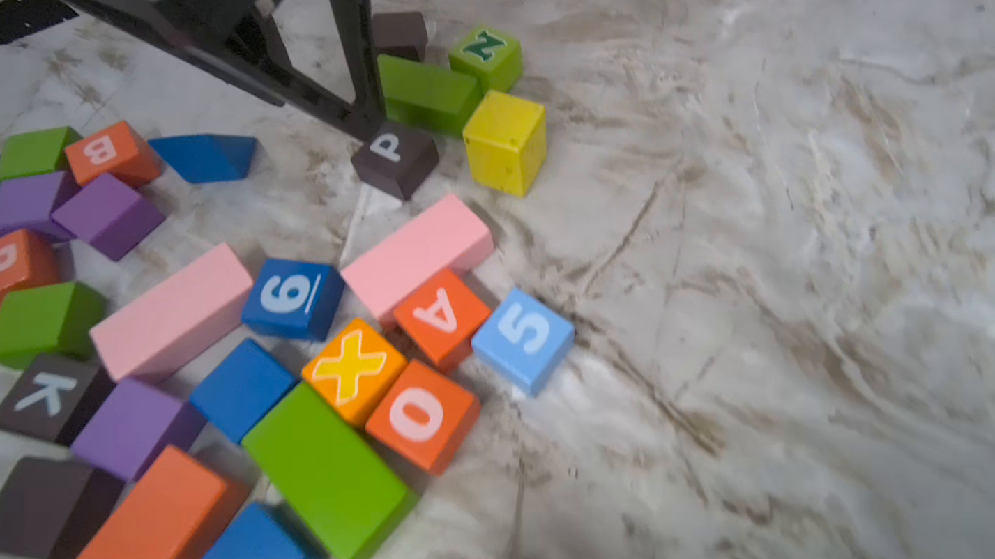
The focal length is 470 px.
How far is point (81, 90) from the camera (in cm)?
27.5
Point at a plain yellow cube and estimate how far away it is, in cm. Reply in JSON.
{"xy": [506, 126], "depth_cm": 21.1}
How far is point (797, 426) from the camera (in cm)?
18.0
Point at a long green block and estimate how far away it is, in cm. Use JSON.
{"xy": [334, 480], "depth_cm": 16.1}
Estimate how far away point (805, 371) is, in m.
0.19
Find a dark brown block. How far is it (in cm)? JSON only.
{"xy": [55, 500], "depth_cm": 16.1}
